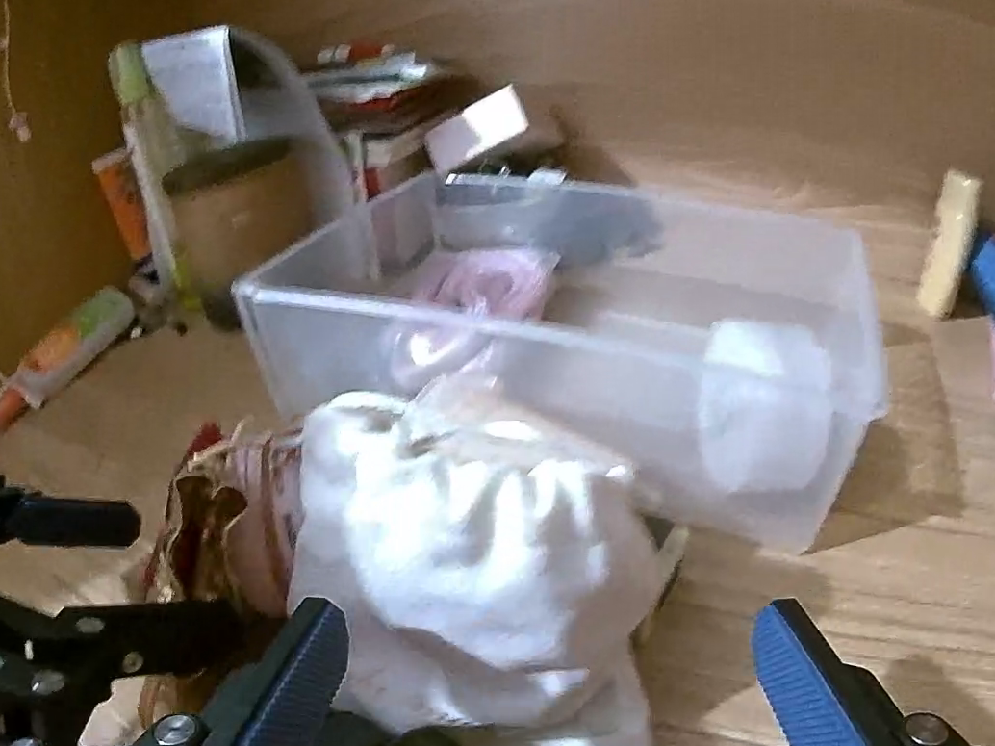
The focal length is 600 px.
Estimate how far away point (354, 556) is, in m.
0.118
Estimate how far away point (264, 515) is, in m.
0.148
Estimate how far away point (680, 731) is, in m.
0.159
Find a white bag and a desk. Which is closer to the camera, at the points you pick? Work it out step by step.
White bag: pixel (478, 564), depth ≈ 11.3 cm
Desk: pixel (988, 584), depth ≈ 18.3 cm
Comparison: 11.3 < 18.3
Closer to the camera: white bag
